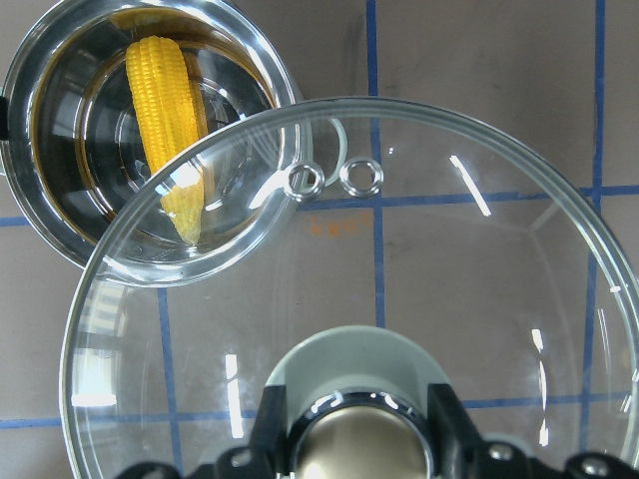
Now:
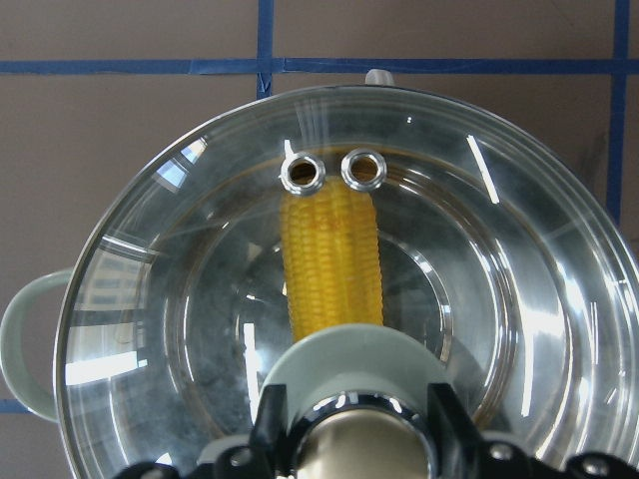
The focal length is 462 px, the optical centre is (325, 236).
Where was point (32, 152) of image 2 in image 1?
out of view
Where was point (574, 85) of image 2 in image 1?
out of view
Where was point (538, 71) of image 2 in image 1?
out of view
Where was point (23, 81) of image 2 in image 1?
out of view
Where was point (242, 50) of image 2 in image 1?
out of view
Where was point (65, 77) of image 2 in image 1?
out of view
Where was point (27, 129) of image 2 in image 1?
out of view
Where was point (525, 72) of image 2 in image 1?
out of view
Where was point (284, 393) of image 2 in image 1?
on the gripper
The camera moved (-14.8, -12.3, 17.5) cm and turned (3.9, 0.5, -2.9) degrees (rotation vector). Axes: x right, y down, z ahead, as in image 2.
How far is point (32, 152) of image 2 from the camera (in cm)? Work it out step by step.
Match in image 1: out of view, so can't triangulate
Estimated depth ≈ 31.6 cm
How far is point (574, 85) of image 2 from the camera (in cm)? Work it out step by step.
Match in image 1: out of view, so can't triangulate
Estimated depth ≈ 31.2 cm
